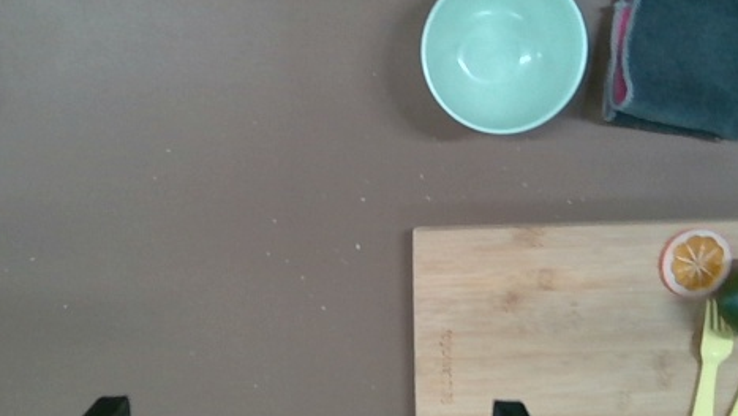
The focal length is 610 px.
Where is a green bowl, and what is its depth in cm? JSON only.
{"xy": [503, 43], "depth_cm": 48.0}
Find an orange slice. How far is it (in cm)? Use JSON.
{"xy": [696, 260], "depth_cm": 50.1}
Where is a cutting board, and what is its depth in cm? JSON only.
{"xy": [560, 320], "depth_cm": 51.7}
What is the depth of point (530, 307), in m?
0.52
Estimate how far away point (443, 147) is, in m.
0.51
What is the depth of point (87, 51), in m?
0.51
